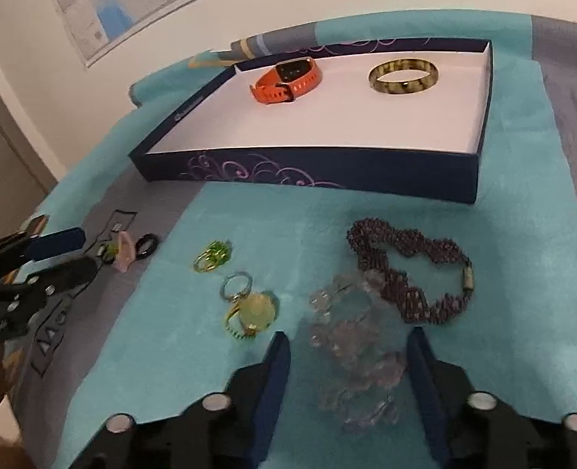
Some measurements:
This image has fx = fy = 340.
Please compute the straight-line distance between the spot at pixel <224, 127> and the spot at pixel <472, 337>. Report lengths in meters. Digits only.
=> 0.286
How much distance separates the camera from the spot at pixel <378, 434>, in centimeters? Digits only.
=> 10.0
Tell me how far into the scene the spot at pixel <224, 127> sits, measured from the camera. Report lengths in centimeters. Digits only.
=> 31.5
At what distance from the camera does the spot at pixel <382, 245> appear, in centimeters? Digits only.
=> 15.4
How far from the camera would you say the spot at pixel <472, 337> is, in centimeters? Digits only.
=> 10.9
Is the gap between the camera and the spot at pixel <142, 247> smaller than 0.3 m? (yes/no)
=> Yes
